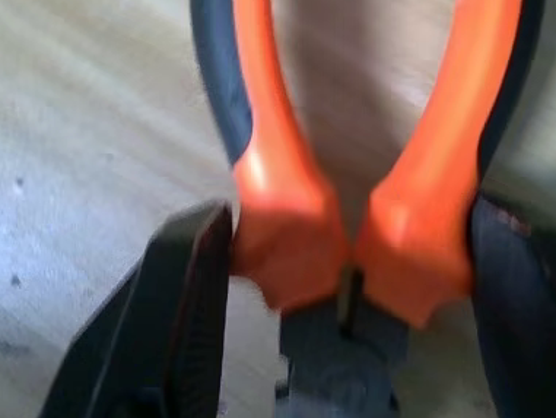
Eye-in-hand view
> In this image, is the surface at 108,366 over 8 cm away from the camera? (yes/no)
No.
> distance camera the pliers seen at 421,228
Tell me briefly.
I'd say 8.7 cm.
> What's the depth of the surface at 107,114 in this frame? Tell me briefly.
11.5 cm from the camera.
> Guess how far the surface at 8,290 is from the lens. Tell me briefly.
Close to 11.8 cm.
